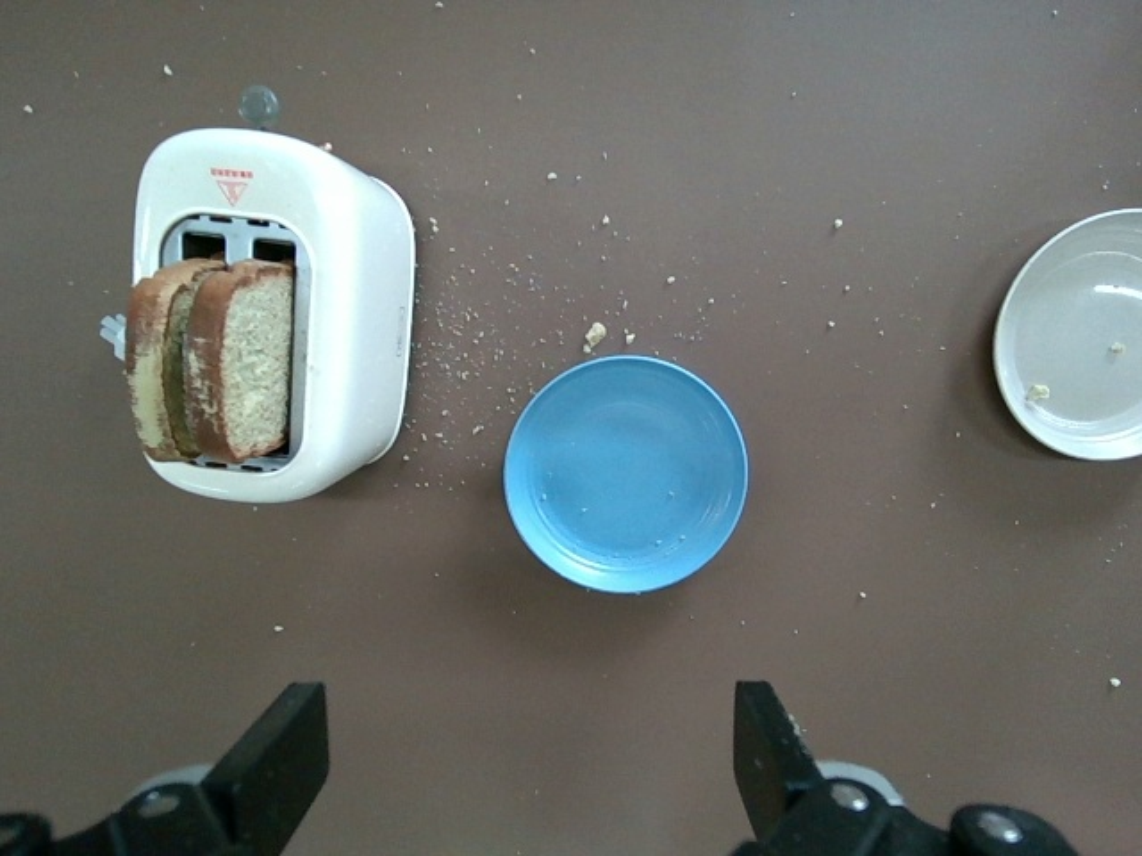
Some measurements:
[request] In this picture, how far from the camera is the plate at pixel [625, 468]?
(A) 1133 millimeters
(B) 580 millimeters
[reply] B
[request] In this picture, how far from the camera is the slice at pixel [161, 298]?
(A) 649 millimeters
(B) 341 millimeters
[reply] B
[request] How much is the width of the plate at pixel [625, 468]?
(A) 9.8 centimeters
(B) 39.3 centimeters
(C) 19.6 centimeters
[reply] C
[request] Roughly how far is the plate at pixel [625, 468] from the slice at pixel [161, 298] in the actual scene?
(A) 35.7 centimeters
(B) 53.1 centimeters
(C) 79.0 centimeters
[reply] A
